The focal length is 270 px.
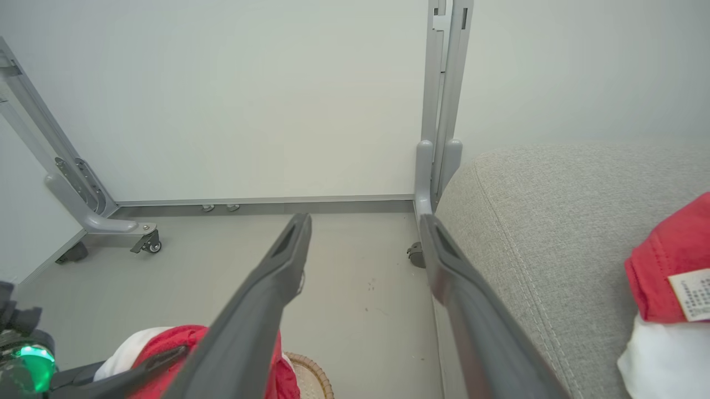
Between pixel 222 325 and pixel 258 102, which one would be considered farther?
pixel 258 102

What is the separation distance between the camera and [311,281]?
2.103 ft

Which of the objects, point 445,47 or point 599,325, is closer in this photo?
point 599,325

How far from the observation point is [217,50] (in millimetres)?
571

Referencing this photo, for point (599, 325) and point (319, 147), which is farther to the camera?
point (319, 147)

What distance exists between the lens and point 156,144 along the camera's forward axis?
718mm

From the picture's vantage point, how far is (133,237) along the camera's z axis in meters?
0.77

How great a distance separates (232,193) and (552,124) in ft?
2.77

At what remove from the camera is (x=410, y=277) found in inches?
24.59

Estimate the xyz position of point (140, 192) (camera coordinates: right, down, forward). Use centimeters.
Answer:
(-65.3, -1.7, 81.7)

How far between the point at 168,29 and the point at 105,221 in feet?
1.81

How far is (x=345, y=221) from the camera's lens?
797 mm

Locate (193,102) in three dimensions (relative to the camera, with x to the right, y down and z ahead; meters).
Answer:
(-0.384, -0.229, 0.643)

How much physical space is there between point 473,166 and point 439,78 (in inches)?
11.29

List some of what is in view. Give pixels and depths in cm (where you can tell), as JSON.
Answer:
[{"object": "tagged garment", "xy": [665, 266]}, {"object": "seat", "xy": [554, 221], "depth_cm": 25.2}, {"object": "metal frame leg", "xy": [437, 139], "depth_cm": 65.9}]

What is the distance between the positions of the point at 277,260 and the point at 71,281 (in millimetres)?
986

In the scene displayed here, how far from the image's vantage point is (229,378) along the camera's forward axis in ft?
0.18

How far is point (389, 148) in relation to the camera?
68.1cm
